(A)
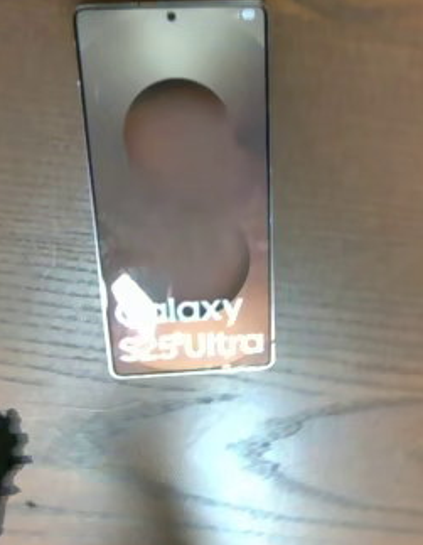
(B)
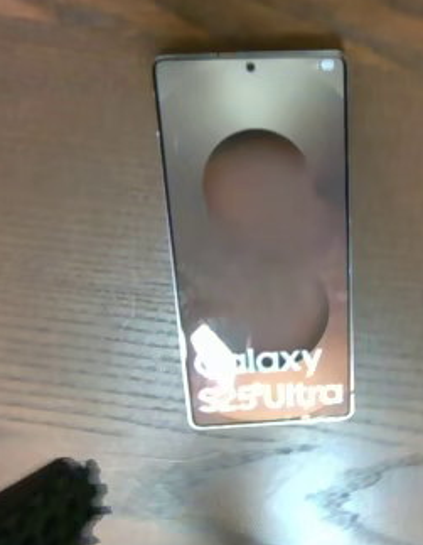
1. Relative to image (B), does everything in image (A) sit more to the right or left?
left
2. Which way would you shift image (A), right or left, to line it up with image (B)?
right
